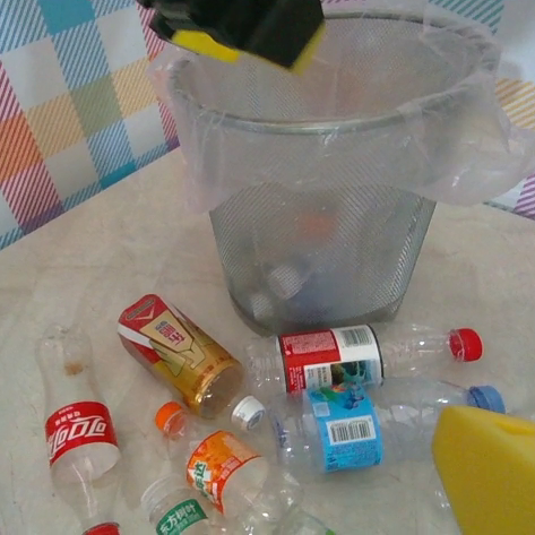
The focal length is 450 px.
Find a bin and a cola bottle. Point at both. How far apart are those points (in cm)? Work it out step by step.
Bin: pixel (333, 252), depth ~ 38.7 cm
Cola bottle: pixel (78, 431), depth ~ 39.2 cm
Difference across the image ~ 27.4 cm
Depth difference = 39.2 - 38.7 = 0.5 cm
Distance = sqrt(difference across the image**2 + depth difference**2) = sqrt(27.4**2 + 0.5**2) = 27.4 cm
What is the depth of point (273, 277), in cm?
43.4
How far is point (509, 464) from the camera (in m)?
0.071
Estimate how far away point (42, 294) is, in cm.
62.1
